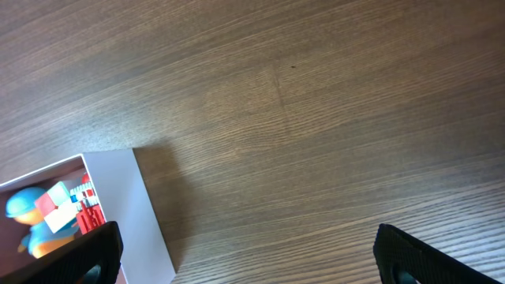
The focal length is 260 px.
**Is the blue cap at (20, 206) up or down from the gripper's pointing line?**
down

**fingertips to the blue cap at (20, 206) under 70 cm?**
yes

